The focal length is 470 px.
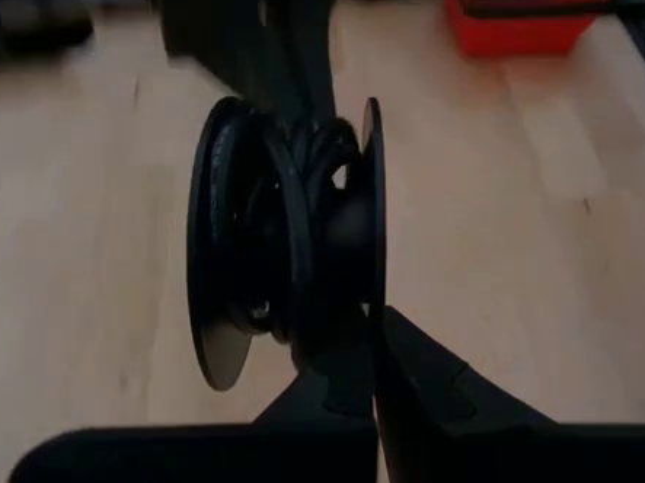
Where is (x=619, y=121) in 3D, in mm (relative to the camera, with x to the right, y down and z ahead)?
(224, -91, 349)

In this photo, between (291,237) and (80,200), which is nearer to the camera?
(291,237)

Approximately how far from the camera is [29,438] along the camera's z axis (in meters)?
0.251

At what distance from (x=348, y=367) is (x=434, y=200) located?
26.0 centimetres

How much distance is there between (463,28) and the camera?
0.371 metres

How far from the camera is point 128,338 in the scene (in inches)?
10.97

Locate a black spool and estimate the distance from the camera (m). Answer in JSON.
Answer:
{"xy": [299, 242], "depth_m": 0.096}

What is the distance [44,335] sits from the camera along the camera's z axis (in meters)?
0.282

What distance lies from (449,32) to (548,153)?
151 millimetres

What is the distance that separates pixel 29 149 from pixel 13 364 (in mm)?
173

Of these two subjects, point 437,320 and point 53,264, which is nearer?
point 437,320

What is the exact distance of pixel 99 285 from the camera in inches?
11.72

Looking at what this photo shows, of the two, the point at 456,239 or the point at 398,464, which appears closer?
the point at 398,464

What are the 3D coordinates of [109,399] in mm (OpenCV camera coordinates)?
(-117, 87, 260)

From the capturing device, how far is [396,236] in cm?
30.6

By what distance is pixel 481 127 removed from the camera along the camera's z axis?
0.352 metres

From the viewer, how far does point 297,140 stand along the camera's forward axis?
0.358 feet

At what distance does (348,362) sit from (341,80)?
34.6cm
